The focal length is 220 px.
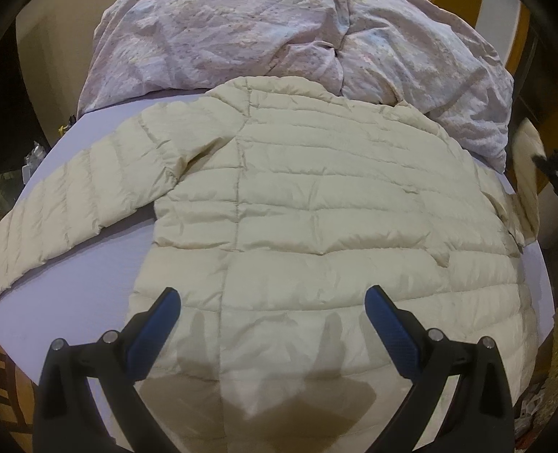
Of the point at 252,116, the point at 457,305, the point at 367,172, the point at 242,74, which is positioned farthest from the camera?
the point at 242,74

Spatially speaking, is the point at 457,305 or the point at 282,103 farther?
the point at 282,103

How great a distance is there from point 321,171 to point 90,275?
247 millimetres

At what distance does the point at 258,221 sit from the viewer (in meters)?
0.174

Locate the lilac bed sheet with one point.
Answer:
(75, 280)

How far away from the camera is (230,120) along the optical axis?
247mm

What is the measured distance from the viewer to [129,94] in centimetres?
31.6

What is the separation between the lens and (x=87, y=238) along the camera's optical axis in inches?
6.13

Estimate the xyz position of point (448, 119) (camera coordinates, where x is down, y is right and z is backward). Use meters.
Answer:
(-0.247, 0.395, -0.358)

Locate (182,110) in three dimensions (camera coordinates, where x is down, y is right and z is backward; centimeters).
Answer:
(-15.3, -12.6, -24.5)

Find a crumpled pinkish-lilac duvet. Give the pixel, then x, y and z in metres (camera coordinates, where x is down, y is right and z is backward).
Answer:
(293, 45), at (-0.320, 0.028, -0.298)

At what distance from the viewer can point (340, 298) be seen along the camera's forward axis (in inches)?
5.54

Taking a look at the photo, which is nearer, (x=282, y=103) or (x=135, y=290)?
(x=135, y=290)

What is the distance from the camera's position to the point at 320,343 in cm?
12.5

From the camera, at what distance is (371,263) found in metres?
0.157

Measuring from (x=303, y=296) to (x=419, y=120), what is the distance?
408 mm

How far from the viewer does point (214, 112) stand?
0.253 meters

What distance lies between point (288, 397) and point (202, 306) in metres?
0.081

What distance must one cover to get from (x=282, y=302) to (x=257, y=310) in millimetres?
17

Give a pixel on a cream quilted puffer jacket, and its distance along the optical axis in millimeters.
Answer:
(311, 223), 175 millimeters
